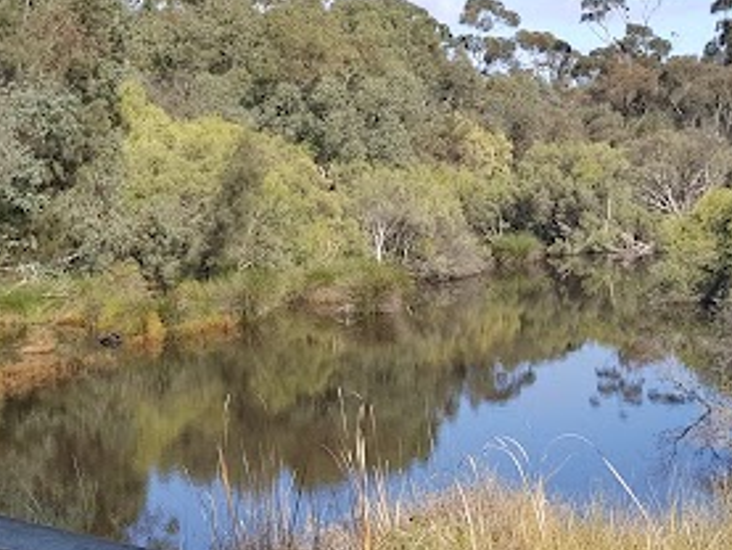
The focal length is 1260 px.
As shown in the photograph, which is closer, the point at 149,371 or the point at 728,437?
the point at 728,437

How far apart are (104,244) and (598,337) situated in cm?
648

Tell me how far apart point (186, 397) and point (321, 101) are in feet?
43.6

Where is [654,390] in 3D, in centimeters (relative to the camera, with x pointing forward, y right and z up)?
(1302, 302, -121)

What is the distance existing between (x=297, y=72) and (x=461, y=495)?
74.1 feet

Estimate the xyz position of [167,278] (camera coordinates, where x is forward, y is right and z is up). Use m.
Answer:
(17.00, -2.55, -0.03)

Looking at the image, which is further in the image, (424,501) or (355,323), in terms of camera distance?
(355,323)

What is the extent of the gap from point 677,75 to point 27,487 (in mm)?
27023

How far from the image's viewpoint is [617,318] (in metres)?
18.0

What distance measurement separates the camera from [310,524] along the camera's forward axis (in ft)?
16.5

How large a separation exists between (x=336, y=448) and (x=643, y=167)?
721 inches

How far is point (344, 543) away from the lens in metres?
4.87

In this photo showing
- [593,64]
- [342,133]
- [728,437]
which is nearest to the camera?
[728,437]

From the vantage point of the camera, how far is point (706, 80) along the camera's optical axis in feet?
103

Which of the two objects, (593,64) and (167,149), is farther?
(593,64)

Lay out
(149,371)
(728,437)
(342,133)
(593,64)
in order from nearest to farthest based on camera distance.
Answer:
(728,437) < (149,371) < (342,133) < (593,64)

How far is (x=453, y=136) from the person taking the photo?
96.1ft

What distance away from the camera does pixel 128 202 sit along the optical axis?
16.4 meters

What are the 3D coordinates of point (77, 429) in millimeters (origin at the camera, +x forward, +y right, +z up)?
(11879, -2559, -1378)

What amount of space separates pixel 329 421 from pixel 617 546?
6.94 m

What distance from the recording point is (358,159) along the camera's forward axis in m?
24.7

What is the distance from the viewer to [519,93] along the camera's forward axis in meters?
35.3

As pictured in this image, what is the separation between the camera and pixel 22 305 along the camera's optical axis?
1459cm
